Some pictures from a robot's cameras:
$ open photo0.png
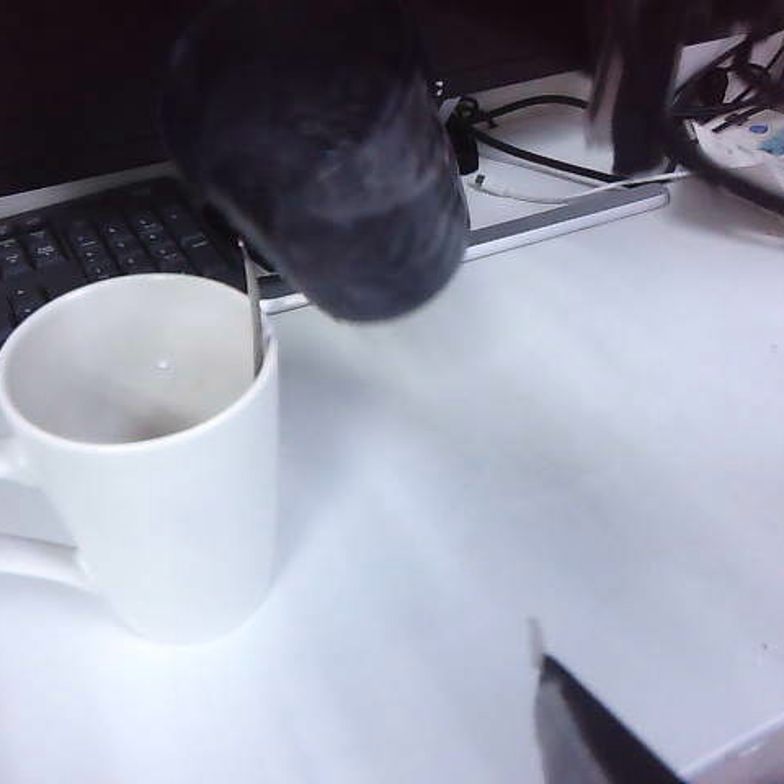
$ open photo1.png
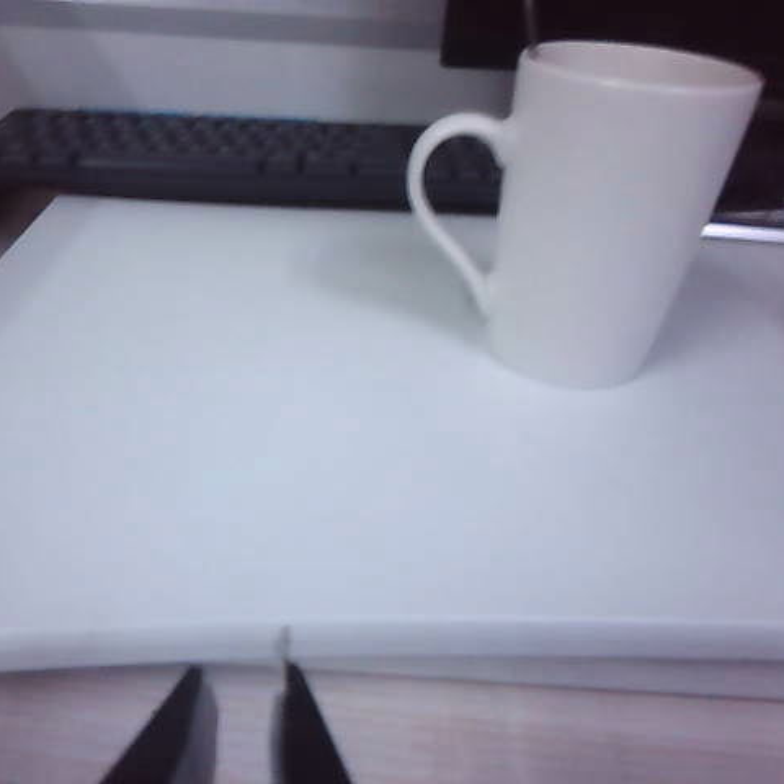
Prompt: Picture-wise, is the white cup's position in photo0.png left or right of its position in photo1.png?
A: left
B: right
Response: A

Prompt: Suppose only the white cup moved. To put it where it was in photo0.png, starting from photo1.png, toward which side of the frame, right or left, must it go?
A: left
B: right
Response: A

